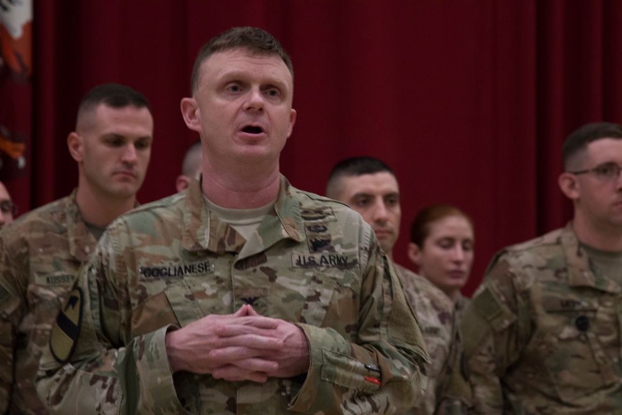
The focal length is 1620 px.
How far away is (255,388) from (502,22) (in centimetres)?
596

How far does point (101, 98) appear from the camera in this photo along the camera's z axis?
608 centimetres

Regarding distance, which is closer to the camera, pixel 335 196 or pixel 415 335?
pixel 415 335

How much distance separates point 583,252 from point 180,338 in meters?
3.30

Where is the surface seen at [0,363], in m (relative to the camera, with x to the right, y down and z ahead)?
(-1.01, 0.50, 5.27)

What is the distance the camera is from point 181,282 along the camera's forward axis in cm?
342

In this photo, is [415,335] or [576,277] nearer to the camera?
[415,335]

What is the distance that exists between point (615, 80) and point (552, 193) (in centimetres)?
79

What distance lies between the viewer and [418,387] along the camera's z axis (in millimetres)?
3486

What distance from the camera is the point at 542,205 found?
9.16 meters

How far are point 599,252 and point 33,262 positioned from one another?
7.33 ft

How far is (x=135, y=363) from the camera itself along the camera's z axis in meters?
3.23

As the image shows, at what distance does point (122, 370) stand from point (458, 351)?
2907 millimetres

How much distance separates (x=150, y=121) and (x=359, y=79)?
2.57 metres

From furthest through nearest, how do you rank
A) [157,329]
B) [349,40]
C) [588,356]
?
[349,40] > [588,356] > [157,329]

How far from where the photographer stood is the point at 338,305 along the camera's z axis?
3447mm

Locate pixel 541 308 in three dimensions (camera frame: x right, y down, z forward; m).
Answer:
(0.86, 0.38, 6.09)

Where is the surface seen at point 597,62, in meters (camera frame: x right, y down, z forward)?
(1.60, -0.81, 9.05)

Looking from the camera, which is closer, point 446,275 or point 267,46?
point 267,46

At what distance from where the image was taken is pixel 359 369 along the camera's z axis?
130 inches

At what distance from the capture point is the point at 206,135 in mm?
3590

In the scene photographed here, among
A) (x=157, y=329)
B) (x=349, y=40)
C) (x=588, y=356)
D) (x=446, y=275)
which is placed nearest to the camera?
(x=157, y=329)

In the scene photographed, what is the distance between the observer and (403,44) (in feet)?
29.1
